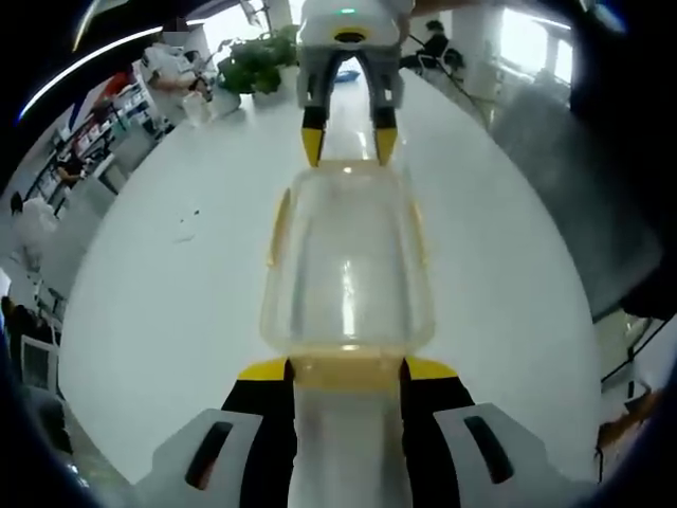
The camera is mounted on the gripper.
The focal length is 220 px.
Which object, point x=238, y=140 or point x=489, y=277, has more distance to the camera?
point x=238, y=140
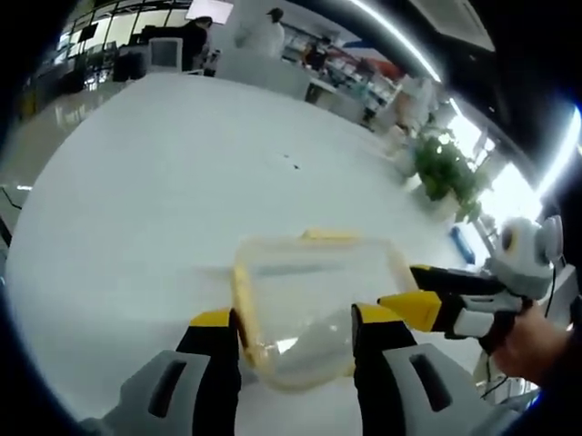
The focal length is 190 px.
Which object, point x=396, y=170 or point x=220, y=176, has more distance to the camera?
point x=396, y=170
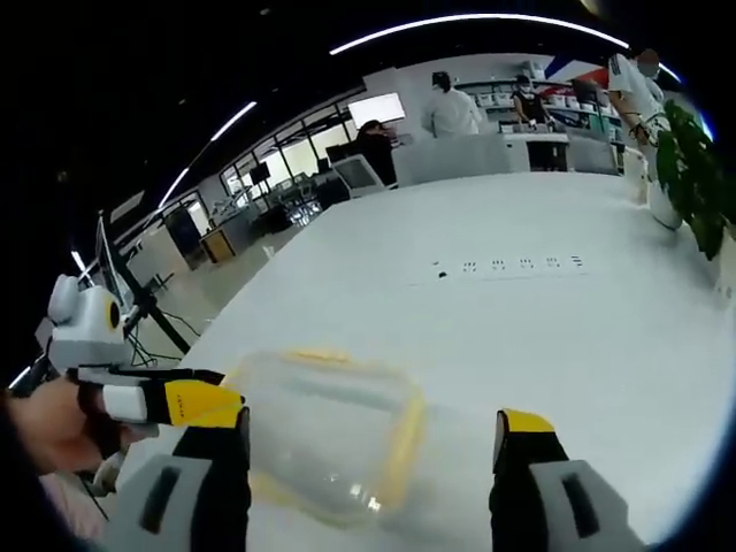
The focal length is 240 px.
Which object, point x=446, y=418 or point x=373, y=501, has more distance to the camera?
point x=446, y=418
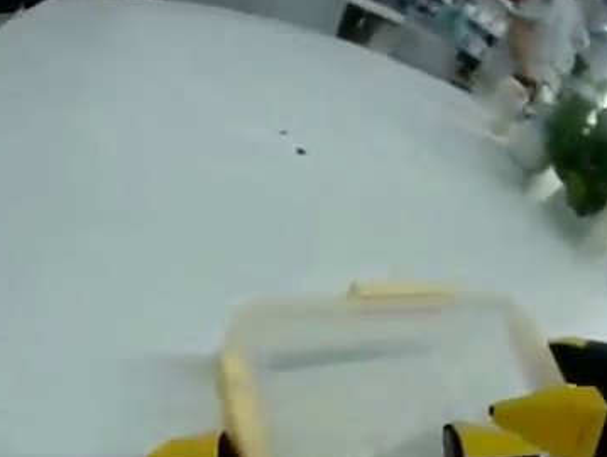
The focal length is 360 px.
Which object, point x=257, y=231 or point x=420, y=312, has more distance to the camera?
point x=257, y=231
